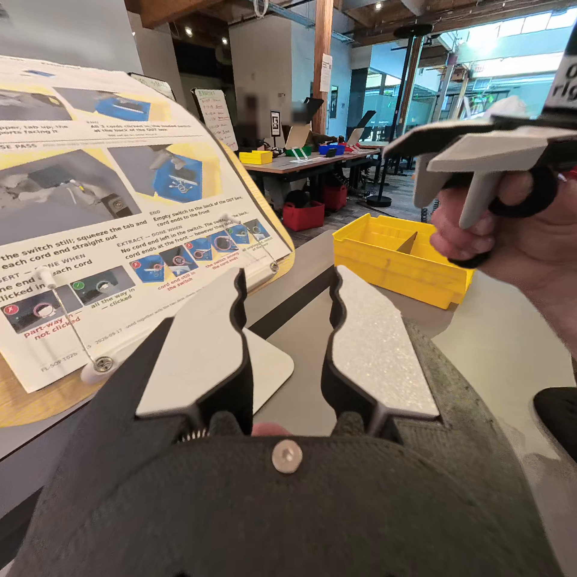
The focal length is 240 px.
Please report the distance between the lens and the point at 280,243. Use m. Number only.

0.34

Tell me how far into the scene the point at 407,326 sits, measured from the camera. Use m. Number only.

0.09

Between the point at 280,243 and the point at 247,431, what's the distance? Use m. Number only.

0.25

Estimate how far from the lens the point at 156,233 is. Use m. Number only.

0.25

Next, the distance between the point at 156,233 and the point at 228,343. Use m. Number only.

0.22

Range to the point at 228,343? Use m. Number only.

0.08

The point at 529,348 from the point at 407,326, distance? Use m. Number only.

0.50

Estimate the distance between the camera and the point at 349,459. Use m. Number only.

0.05

